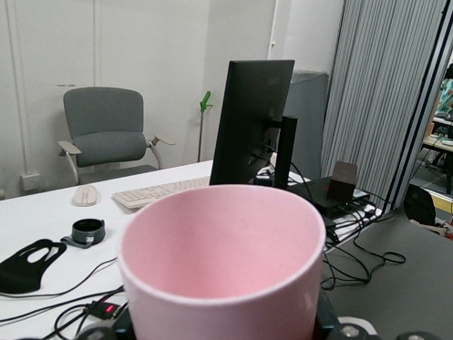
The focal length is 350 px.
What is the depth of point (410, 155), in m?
1.151
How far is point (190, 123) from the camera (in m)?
2.677
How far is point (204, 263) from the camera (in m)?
0.149
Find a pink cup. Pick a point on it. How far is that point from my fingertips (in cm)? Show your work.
Where the fingertips would meet: at (234, 312), depth ≈ 16.4 cm
Pink cup: at (220, 262), depth ≈ 15.1 cm
Forward = object depth - fingertip depth = 15.1 - 16.4 = -1.3 cm
Right of the fingertips ≈ -0.5 cm
Down from the fingertips ≈ -2.7 cm
Distance = √(forward² + right² + down²) = √((-1.3)² + (-0.5)² + (-2.7)²) = 3.0 cm
